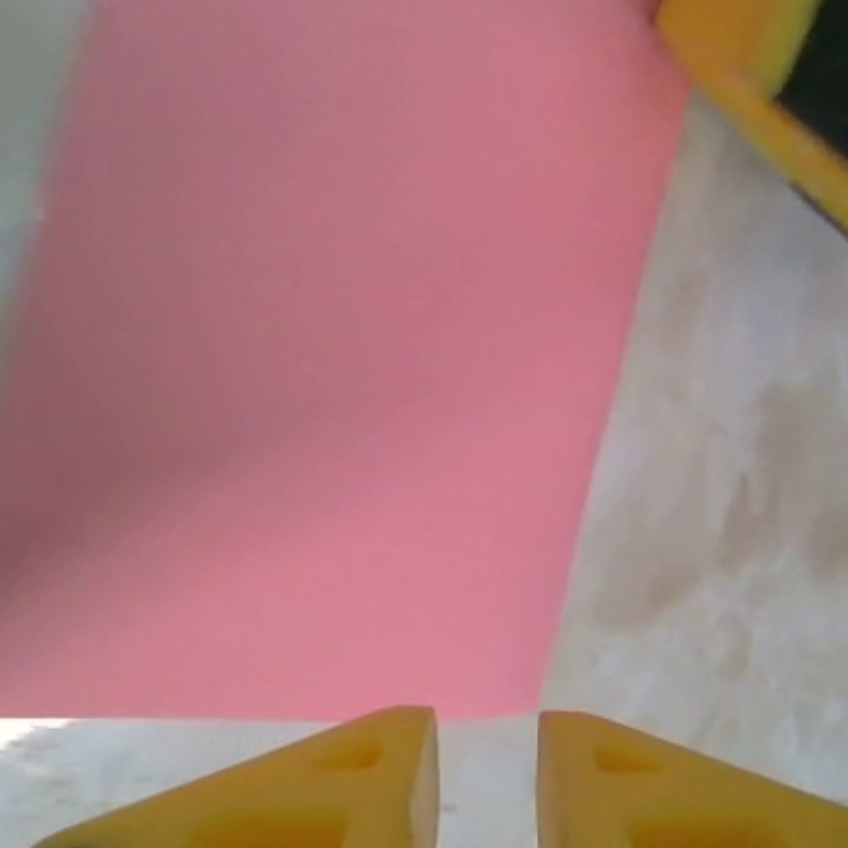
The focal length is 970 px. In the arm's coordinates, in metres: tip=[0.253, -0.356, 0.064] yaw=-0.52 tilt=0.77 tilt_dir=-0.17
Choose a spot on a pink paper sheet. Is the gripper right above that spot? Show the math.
Pink paper sheet: at (370, 128)
Where the gripper would land: (246, 601)
Error right in the picture ≈ 0.021 m
Error up in the picture ≈ 0.062 m
Picture right, in the arm's axes = (cos(yaw), sin(yaw)) = (cos(-0.52), sin(-0.52)) = (0.868, -0.497)
Picture up, in the arm's axes = (-sin(yaw), cos(yaw)) = (0.497, 0.868)
Move = error right × picture right + error up × picture up = 0.021 × (0.868, -0.497) + 0.062 × (0.497, 0.868) = (0.049, 0.043) m
New position = tip + move = (0.253, -0.356) + (0.049, 0.043) = (0.302, -0.313) m
Distance to move = √(0.049² + 0.043²) = 0.065 m
Lined up (within 0.02 m)? 0.065 ≥ 0.02, so no
